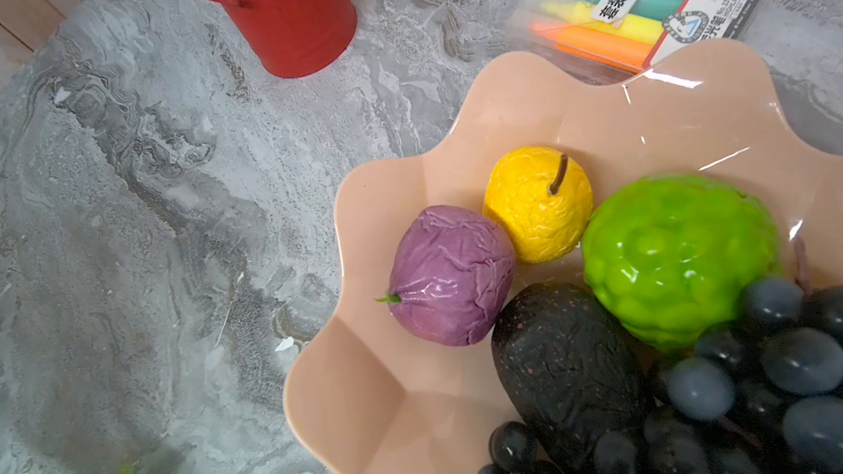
What is the camera-frame offset (left/right, up/down, forward/back) of the bumpy green ball near x=679, y=258 relative to the yellow stemmed fruit near x=536, y=208? Use centimeters. Count right and up and forward as positive. Return JSON.
Answer:
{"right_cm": 4.3, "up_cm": -2.2, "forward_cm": -2.7}
To end up at the dark avocado, should the peach fruit bowl near x=393, y=413 be nudged left or right? Return JSON.
Answer:
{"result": "right"}
Looking at the gripper camera image, is the purple ball near x=450, y=276 narrower than 3 centimeters? Return JSON.
Answer:
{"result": false}
